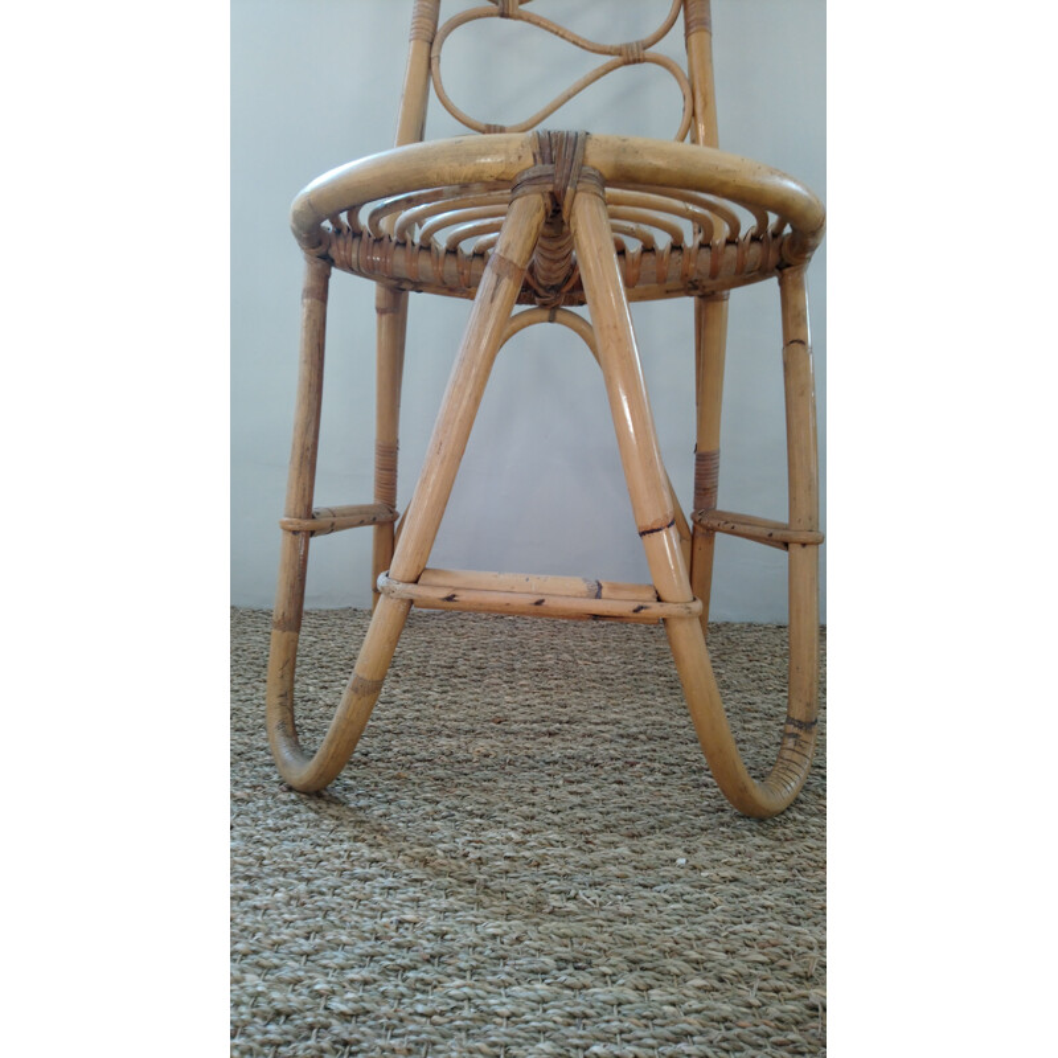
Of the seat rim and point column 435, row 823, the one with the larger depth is point column 435, row 823.
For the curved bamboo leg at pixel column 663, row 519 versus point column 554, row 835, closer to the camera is the curved bamboo leg at pixel column 663, row 519.
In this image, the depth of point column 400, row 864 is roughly 69.9 cm.
